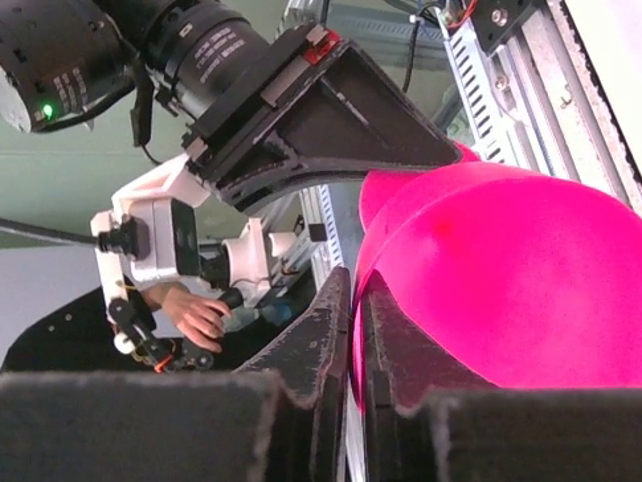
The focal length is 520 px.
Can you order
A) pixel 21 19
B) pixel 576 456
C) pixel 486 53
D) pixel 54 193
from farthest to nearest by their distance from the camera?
1. pixel 54 193
2. pixel 486 53
3. pixel 21 19
4. pixel 576 456

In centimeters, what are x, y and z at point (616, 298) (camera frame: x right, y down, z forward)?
(8.7, 1.7, 14.6)

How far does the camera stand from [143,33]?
0.843 ft

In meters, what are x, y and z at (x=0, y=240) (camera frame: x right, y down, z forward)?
(-1.159, -0.004, 1.960)

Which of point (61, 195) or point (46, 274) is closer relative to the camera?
point (61, 195)

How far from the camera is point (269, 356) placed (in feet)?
0.286

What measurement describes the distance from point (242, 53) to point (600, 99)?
244mm

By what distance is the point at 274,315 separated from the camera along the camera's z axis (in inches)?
46.48

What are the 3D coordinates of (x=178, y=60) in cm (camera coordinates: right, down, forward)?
(-7.0, -8.8, 25.5)

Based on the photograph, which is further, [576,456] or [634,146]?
[634,146]

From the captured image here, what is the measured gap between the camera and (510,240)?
0.160 m

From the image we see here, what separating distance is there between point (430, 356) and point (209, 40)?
0.708ft

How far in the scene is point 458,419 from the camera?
3.2 cm

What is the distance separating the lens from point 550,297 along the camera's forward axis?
0.520 ft

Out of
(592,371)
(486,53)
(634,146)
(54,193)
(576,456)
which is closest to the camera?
(576,456)

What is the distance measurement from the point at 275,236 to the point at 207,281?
0.543 ft

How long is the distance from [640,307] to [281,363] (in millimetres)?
113

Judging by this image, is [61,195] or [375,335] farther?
[61,195]

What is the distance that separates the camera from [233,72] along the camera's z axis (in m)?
0.249

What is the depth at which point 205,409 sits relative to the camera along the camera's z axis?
3.4 centimetres

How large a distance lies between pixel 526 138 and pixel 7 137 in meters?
1.481

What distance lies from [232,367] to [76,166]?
934 millimetres

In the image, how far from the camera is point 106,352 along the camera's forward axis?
112.8cm
